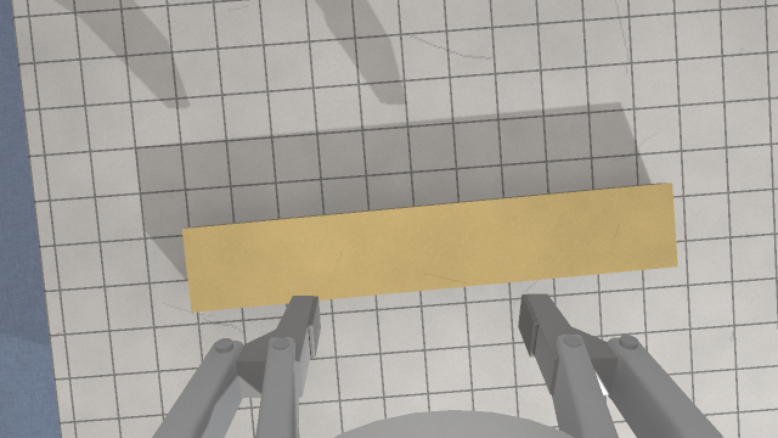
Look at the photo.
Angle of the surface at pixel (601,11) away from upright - 90 deg
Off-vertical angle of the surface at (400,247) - 90 deg
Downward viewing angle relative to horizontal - 87 deg
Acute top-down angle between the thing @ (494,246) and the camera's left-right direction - 5 deg
